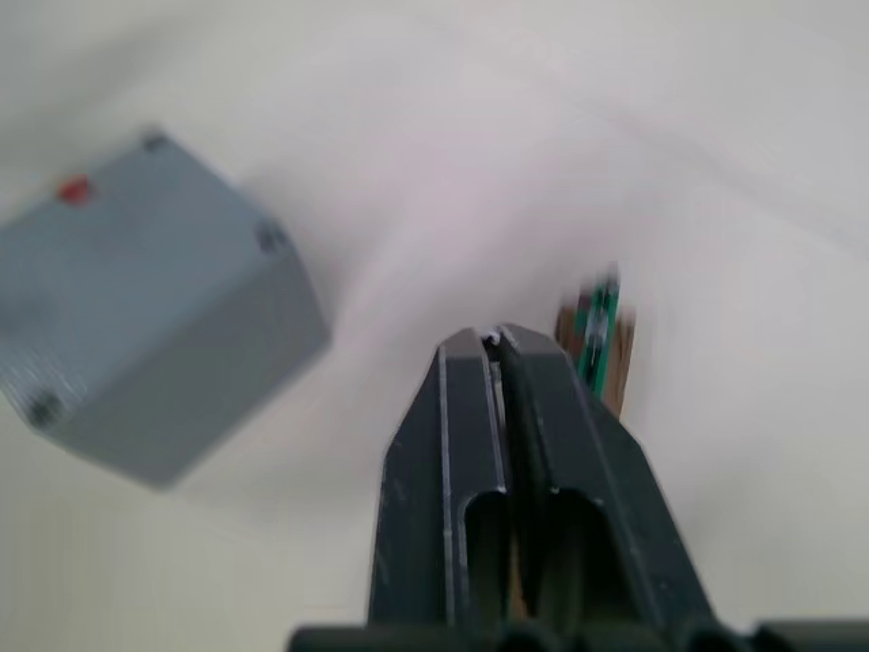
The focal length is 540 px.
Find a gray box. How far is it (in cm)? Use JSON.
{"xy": [158, 304], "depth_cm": 13.1}
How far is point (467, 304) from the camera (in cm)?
18.7
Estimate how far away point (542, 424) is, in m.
0.07
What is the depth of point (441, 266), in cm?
19.7
